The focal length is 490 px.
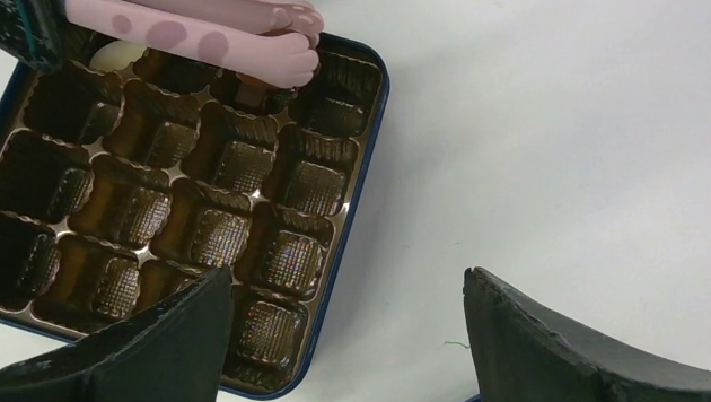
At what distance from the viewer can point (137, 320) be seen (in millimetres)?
101

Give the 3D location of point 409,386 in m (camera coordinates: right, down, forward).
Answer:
(0.030, 0.104, 0.270)

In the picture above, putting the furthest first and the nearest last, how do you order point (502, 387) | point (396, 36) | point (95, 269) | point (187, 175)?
point (396, 36) > point (95, 269) > point (187, 175) > point (502, 387)

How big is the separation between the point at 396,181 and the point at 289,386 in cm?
13.8

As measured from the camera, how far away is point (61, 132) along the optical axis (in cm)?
27.3

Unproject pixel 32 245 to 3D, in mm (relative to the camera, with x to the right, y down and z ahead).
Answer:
(-184, 26, 274)

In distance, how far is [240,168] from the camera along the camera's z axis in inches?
11.46

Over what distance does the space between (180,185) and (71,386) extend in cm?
19.3

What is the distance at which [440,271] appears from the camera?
0.939 ft

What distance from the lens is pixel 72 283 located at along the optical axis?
255 millimetres

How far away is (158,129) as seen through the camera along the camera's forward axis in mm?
294

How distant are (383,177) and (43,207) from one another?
19.7 cm

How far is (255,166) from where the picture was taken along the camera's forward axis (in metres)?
0.291

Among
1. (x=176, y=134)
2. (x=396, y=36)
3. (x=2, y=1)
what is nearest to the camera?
(x=2, y=1)

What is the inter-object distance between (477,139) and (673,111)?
0.427 feet

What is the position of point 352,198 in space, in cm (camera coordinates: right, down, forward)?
(-0.1, -0.1, 23.6)

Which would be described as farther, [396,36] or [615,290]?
[396,36]

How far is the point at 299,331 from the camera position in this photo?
0.269 metres

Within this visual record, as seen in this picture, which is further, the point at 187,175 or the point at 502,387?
the point at 187,175

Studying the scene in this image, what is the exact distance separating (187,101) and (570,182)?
0.753ft

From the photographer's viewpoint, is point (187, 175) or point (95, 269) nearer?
point (187, 175)

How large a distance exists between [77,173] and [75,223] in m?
0.059

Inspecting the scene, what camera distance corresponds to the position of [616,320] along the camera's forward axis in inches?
11.13
